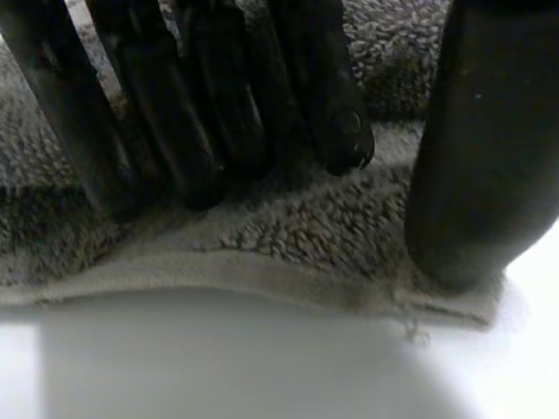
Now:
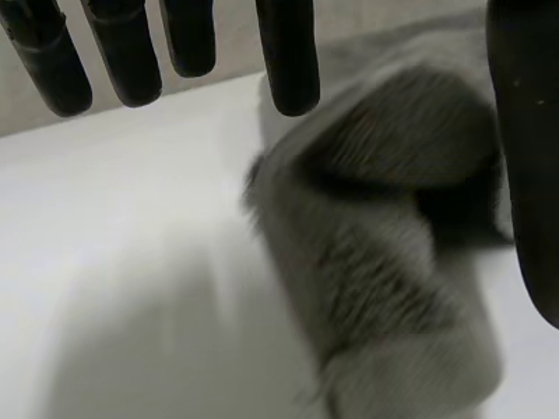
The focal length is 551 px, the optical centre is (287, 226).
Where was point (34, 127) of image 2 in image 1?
out of view
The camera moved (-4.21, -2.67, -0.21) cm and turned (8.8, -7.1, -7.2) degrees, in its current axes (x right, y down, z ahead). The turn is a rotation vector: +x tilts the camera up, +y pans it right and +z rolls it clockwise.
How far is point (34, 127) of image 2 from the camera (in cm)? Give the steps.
In image 1: out of view, so can't triangulate
Depth by eye ≈ 61.4 cm
